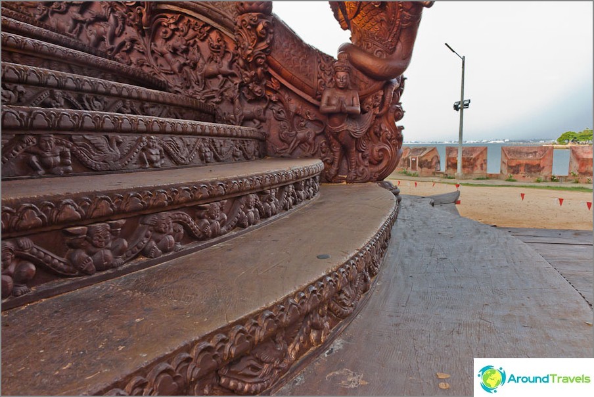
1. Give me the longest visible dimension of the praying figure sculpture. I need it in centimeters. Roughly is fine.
roughly 87 centimeters
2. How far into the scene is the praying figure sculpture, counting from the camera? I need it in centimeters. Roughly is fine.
roughly 248 centimeters
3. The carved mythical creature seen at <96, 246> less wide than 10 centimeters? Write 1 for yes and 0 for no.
0
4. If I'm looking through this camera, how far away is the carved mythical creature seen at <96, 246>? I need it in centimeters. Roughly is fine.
roughly 127 centimeters
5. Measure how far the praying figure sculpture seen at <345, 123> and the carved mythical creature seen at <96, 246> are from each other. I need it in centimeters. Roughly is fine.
roughly 172 centimeters
